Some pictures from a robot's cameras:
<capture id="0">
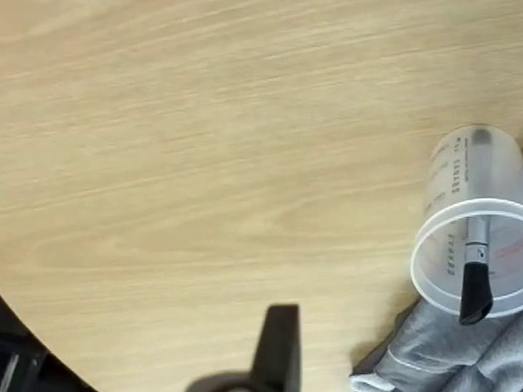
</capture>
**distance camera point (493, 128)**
47.2 cm

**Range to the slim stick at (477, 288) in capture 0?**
42.6 cm

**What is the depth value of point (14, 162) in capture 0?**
56.8 cm

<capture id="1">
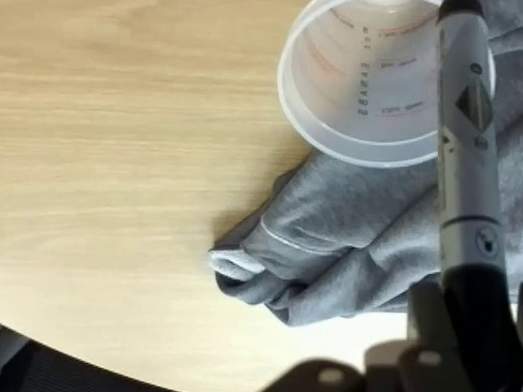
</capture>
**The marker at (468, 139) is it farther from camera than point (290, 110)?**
no

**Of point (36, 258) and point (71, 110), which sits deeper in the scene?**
point (36, 258)

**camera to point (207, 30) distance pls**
41.8 cm

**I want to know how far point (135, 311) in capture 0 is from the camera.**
66.0 cm

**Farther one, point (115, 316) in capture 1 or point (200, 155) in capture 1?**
point (115, 316) in capture 1

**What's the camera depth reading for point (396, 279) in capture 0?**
58.1 cm

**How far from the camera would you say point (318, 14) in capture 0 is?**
44.6 cm

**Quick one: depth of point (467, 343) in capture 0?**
58.2 cm

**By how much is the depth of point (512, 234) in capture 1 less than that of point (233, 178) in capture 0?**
8.9 cm

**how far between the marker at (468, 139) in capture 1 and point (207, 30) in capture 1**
26.5 cm

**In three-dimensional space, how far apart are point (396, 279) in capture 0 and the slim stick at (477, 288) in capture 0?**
15.7 cm

